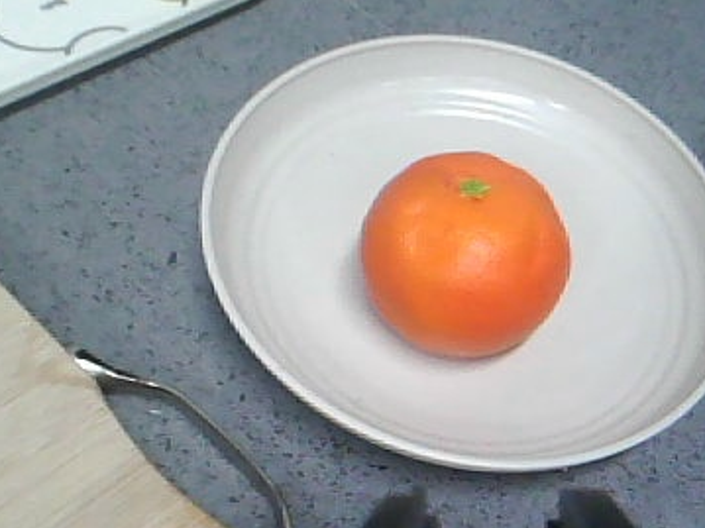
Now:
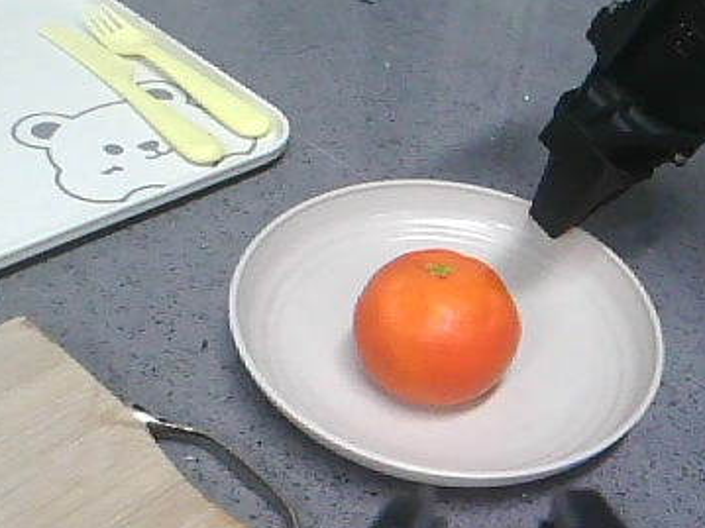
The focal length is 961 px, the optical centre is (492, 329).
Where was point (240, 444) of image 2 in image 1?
[218, 398]
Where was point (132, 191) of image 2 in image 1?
[79, 35]
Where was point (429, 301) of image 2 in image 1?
[457, 233]
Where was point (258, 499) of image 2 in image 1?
[239, 475]
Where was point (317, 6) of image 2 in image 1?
out of view
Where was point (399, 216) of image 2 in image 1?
[418, 83]
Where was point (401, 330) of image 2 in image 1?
[421, 271]
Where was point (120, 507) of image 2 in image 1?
[63, 501]
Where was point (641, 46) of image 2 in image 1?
out of view
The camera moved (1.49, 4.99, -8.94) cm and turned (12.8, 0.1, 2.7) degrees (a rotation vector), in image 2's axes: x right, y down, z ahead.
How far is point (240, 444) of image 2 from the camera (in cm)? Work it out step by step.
Same point in image 1: (218, 398)
Lens distortion: small
With the camera's turn undone = (218, 398) rotated by (-12.8, -0.1, -2.7) degrees = (213, 635)
Disparity in y = 635 - 444 = 191 px
Pixels from centre = 635 - 329 = 306 px
Depth = (focal length * move down - pixels from centre * move ahead) / disparity = (961 * 4.99 - 306 * (-8.94)) / 191 = (4795.39 - (-2735.64)) / 191 = 7531.03 / 191 = 39.4 cm
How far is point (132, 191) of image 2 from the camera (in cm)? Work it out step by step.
Same point in image 1: (79, 35)
Lens distortion: small
With the camera's turn undone = (79, 35) rotated by (-12.8, -0.1, -2.7) degrees = (85, 277)
Disparity in y = 277 - 191 = 86 px
Pixels from centre = 277 - 329 = -52 px
Depth = (focal length * move down - pixels from centre * move ahead) / disparity = (961 * 4.99 - (-52) * (-8.94)) / 86 = (4795.39 - 464.88) / 86 = 4330.51 / 86 = 50.4 cm
